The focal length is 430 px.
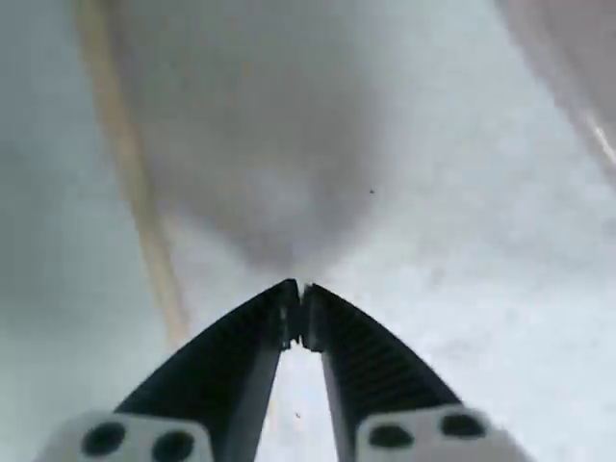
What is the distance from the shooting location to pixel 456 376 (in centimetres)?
15.2

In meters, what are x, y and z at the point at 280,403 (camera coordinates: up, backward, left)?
(-0.064, -0.161, 0.014)

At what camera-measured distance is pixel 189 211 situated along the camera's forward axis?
0.443 feet

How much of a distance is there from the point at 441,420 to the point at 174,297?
0.098m

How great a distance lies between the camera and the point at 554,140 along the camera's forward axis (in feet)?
0.401

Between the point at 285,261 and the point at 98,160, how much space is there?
0.210ft

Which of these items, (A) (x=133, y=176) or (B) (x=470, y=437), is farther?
(A) (x=133, y=176)

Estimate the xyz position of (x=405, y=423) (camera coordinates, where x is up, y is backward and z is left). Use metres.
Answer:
(-0.034, -0.078, -0.016)

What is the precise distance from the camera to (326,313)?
12.0 cm

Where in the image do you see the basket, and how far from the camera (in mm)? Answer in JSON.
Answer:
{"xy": [568, 78], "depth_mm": 116}

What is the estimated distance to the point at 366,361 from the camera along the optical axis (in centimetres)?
10.1

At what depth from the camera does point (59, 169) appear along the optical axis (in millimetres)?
131

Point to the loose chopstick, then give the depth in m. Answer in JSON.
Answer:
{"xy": [136, 192], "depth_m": 0.134}

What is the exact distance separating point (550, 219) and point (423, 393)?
0.241 ft

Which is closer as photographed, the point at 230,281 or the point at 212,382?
the point at 212,382

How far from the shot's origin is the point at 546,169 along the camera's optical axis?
12.6cm

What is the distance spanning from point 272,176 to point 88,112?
5.6 centimetres

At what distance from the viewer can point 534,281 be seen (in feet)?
0.455
